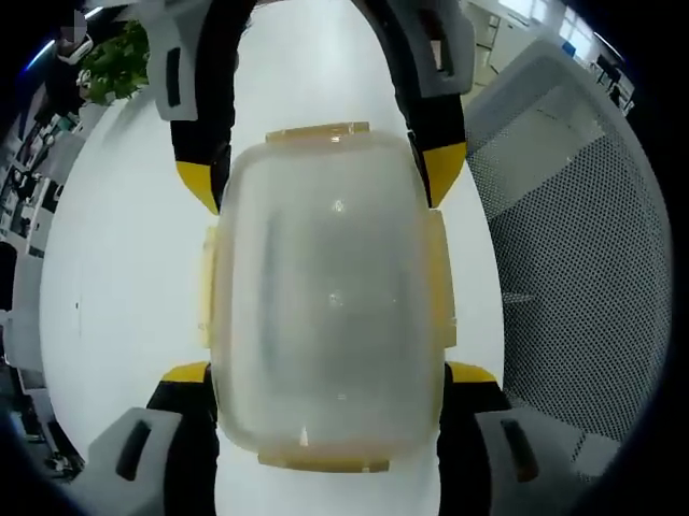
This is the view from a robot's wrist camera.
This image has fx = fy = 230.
i need the depth for the point at (484, 91)
Give it in millimetres. Answer in JSON. Answer: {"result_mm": 153}
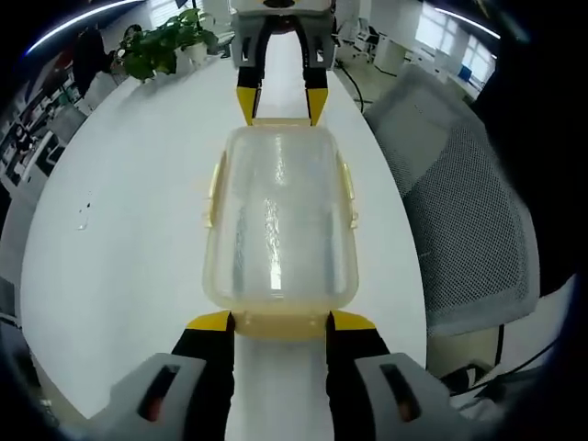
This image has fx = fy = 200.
i need the depth for the point at (439, 271)
Give it in millimetres. Answer in JSON. Answer: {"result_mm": 206}
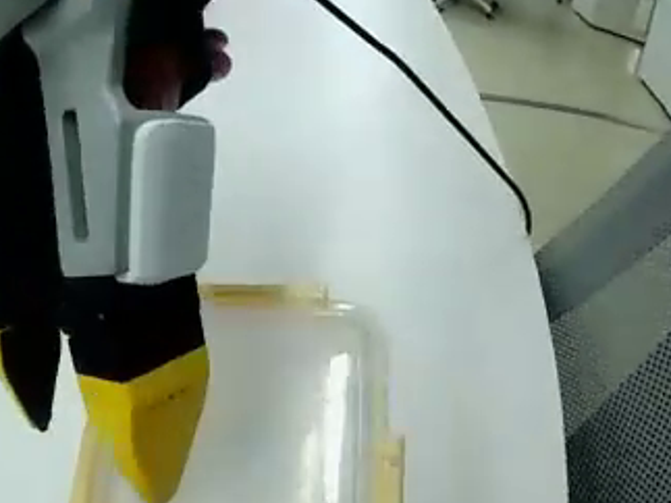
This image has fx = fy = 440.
i need the depth for the point at (534, 134)
Give it in millimetres. Answer in JSON. Answer: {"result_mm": 1628}
